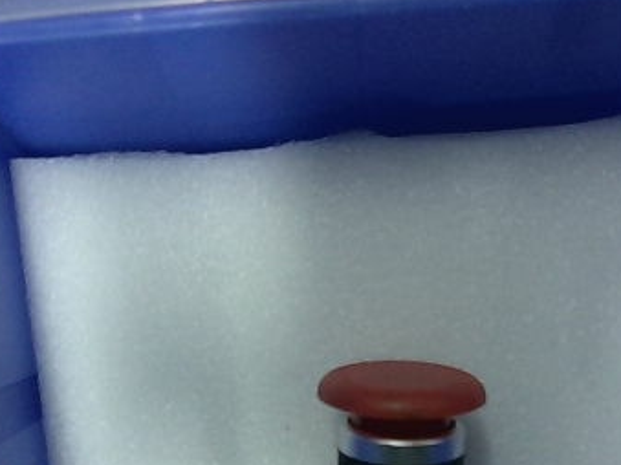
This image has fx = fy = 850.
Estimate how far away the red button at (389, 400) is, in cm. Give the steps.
Physical size ≈ 3.6 cm
Edges: (321, 400), (484, 400)
Size in pixels = 484 - 321 = 163 px
Distance = focal length × physical size / size in pixels = 850 × 3.6 / 163 = 18.8 cm
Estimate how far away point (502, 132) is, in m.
0.21
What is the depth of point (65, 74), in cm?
18.0
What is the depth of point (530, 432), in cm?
21.6
